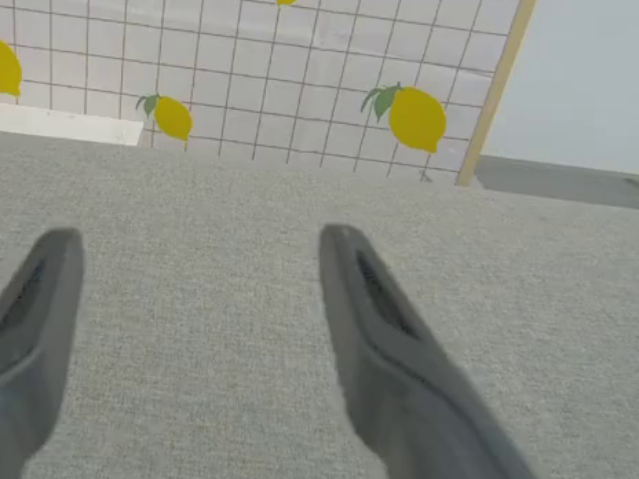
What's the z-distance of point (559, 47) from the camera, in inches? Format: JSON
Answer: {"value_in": 44.7}
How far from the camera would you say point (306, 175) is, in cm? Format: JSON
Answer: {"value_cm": 44.0}
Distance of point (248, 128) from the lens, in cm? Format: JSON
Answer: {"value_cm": 96.9}
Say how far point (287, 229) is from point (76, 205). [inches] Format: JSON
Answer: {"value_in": 4.5}
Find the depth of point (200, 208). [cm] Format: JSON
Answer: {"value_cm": 37.2}
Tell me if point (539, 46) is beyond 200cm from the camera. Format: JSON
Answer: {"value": false}
